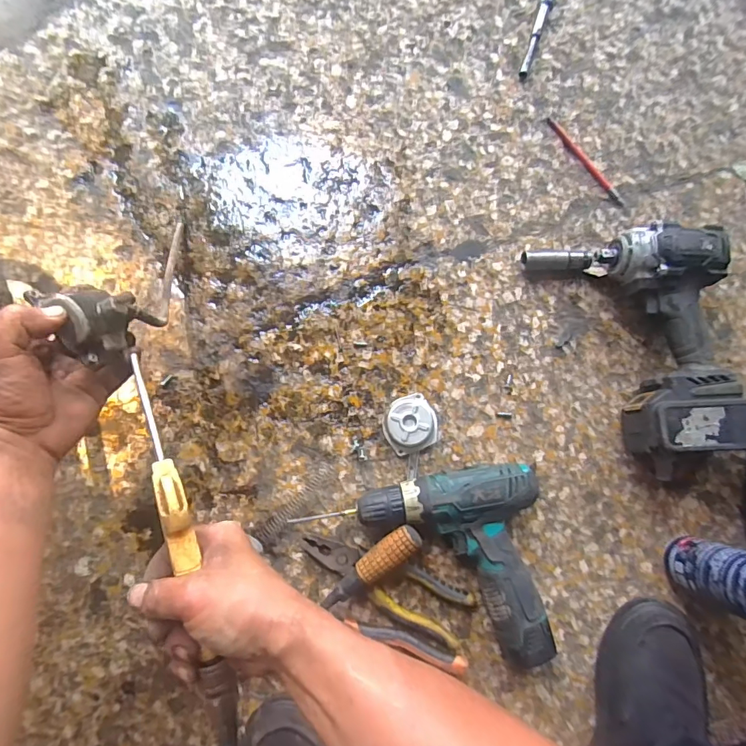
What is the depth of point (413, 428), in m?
0.509
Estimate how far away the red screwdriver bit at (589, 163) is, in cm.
58.0
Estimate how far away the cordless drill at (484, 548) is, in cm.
48.1
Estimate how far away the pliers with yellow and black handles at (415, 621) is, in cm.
49.2
